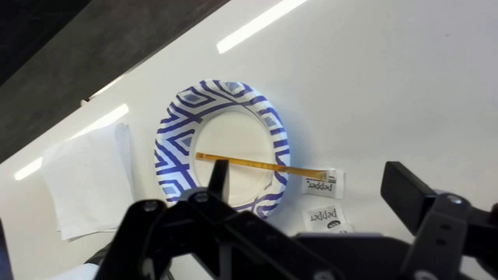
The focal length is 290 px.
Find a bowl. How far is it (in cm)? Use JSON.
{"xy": [233, 132], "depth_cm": 29.8}
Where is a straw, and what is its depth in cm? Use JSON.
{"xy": [249, 162], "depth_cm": 28.7}
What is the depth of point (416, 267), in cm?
7.2
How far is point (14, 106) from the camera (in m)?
2.048
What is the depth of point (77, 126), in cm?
41.9
